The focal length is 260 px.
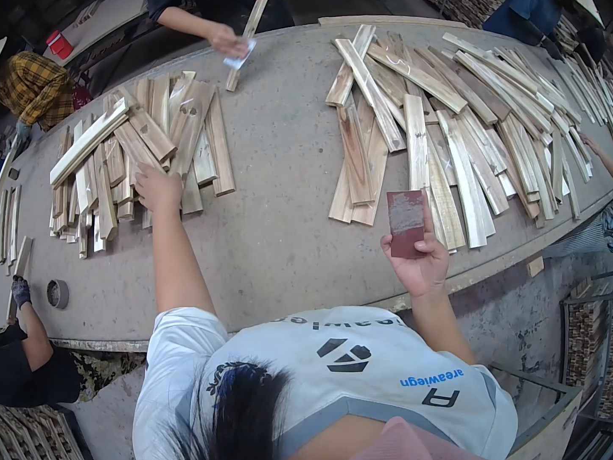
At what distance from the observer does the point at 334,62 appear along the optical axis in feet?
2.334

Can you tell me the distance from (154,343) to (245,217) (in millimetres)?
368

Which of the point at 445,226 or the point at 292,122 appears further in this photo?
the point at 292,122

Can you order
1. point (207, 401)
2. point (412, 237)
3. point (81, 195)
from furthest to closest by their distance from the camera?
1. point (81, 195)
2. point (412, 237)
3. point (207, 401)

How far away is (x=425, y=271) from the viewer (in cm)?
37.0

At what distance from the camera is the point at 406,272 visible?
0.385 metres

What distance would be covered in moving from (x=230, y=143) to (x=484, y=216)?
0.691 meters

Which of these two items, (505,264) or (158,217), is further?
(505,264)

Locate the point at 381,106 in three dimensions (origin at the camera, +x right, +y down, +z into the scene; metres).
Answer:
(0.198, -0.316, 0.604)

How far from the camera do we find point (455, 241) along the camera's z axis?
537 millimetres

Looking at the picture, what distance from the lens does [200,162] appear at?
0.591m

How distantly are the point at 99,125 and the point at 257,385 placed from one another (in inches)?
27.72

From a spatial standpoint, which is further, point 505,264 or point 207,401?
point 505,264

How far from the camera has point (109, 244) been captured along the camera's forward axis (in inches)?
23.23

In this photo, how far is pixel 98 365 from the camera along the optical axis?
671mm

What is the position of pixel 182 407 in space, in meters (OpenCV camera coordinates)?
(-0.101, 0.152, 0.165)

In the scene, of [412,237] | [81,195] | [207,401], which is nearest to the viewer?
[207,401]

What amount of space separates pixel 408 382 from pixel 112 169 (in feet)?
2.340

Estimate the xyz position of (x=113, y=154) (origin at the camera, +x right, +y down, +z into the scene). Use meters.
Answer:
(-0.490, -0.192, 0.514)

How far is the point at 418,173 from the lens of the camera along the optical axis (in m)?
0.562

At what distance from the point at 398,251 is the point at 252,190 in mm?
374

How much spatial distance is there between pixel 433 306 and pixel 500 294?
155.6 centimetres

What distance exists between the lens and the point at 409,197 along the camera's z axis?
0.351 m
